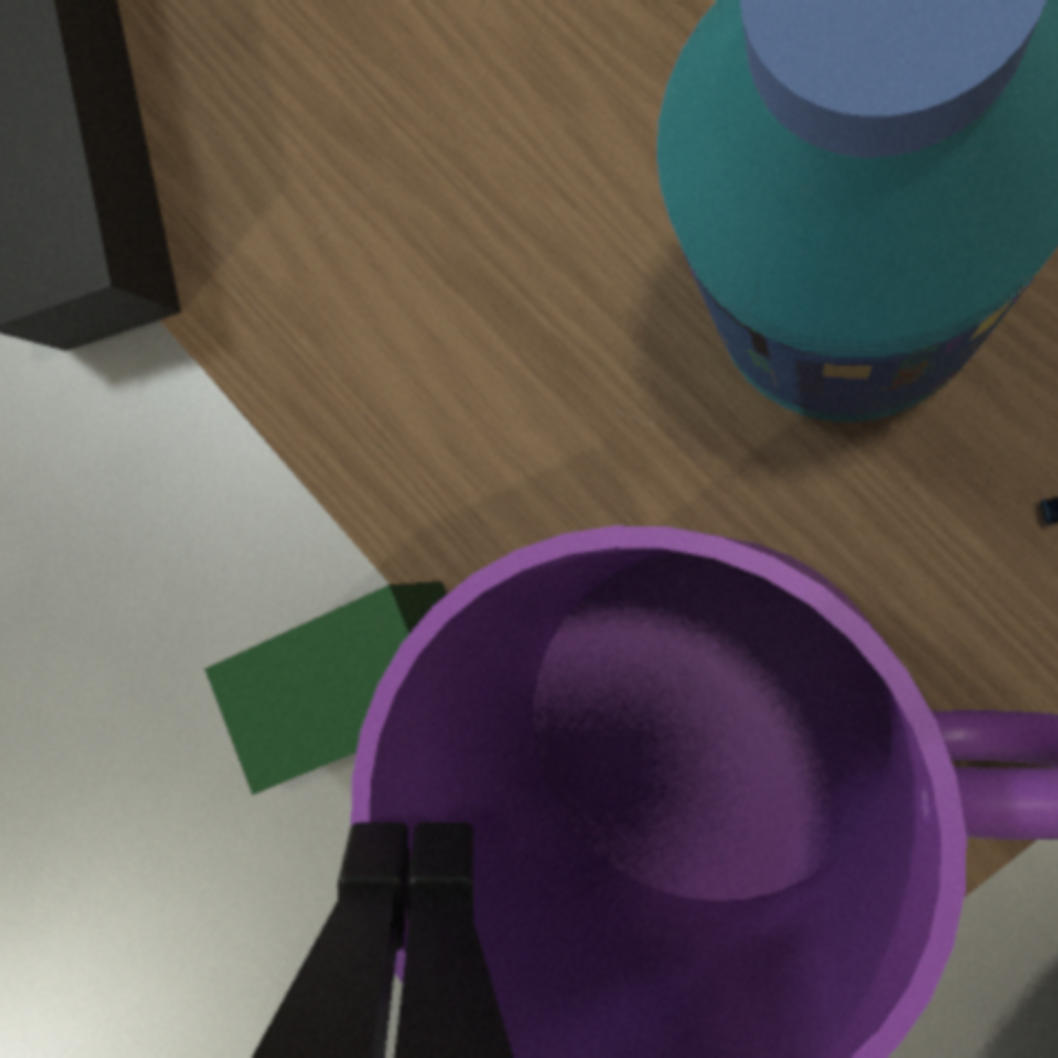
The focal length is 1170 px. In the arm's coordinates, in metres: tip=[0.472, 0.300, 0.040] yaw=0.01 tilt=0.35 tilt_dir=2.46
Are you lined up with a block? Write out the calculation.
Block: pixel (314, 684)
Spot straight below the gripper: (565, 740)
Error right in the image ≈ -0.050 m
Error up in the image ≈ 0.015 m
Image right, in the arm's axes = (cos(yaw), sin(yaw)) = (cos(0.01), sin(0.01)) = (1.000, 0.010)
Image up, in the arm's axes = (-sin(yaw), cos(yaw)) = (-0.010, 1.000)
Move = error right · image right + error up · image up = -0.050 · (1.000, 0.010) + 0.015 · (-0.010, 1.000) = (-0.050, 0.014) m
New position = tip + move = (0.472, 0.300) + (-0.050, 0.014) = (0.422, 0.314) m
Distance to move = √((-0.050)² + 0.014²) = 0.052 m
Lined up (within 0.02 m)? 0.052 ≥ 0.02, so no
